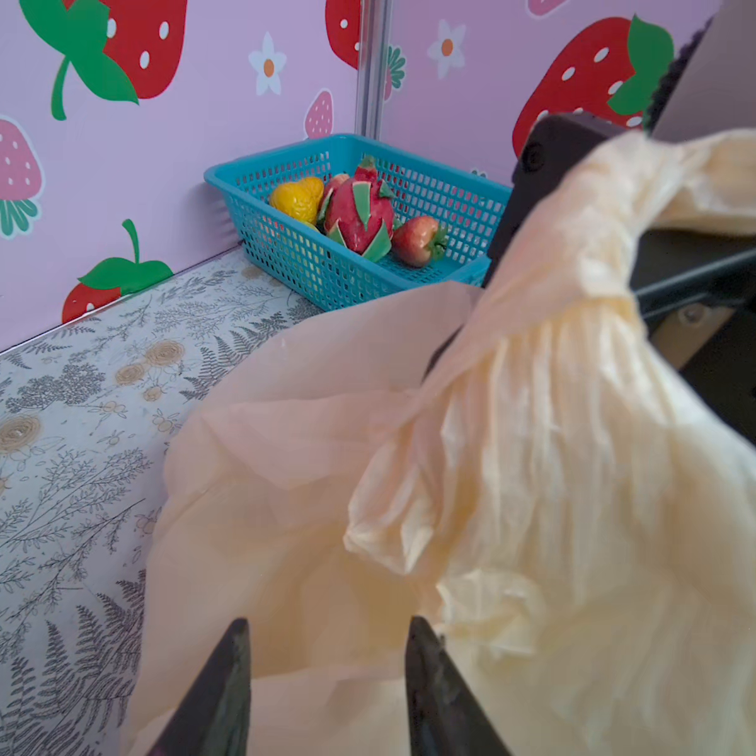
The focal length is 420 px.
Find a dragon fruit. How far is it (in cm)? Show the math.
Pixel: (359, 213)
Opposite edges: (339, 185), (390, 235)
Size in the image = √((390 - 339)² + (235 - 185)²) = 71 px
Actual size ≈ 9.3 cm
Distance from the camera = focal length · actual size / size in the image = 420 · 9.3 / 71 = 55.0 cm
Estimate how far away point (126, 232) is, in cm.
52.0
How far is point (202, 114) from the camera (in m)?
0.526
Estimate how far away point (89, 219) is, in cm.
48.2
